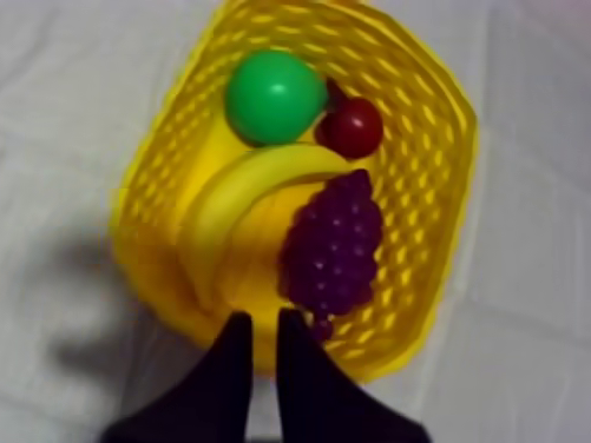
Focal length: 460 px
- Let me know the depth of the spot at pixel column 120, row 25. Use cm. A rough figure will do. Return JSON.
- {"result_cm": 31}
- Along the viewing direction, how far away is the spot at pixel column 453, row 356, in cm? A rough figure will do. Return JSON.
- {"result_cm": 36}
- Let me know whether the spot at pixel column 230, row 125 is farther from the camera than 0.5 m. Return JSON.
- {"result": false}
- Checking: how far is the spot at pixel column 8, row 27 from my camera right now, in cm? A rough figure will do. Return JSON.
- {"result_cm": 28}
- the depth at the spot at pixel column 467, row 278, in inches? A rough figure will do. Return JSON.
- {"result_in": 15}
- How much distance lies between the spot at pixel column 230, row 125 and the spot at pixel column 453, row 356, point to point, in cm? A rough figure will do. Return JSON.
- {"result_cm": 26}
